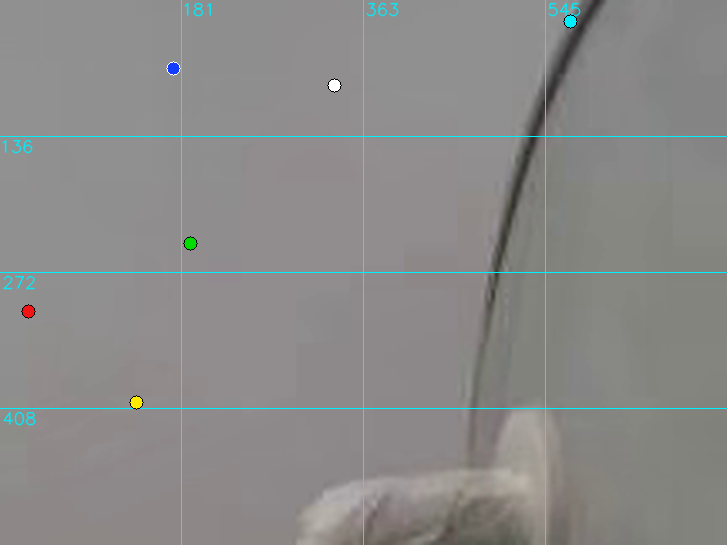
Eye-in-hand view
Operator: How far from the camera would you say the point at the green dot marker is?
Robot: 52.0 centimetres
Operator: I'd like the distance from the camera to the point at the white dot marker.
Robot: 54.0 centimetres
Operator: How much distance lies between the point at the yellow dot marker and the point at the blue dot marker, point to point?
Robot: 15.8 centimetres
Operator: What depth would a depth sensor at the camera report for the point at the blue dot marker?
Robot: 53.2 centimetres
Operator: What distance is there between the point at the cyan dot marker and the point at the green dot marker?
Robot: 20.8 centimetres
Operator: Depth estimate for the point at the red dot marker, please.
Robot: 50.6 centimetres
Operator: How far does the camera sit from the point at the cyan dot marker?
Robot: 55.2 centimetres
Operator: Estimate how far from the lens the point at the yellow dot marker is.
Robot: 50.6 centimetres
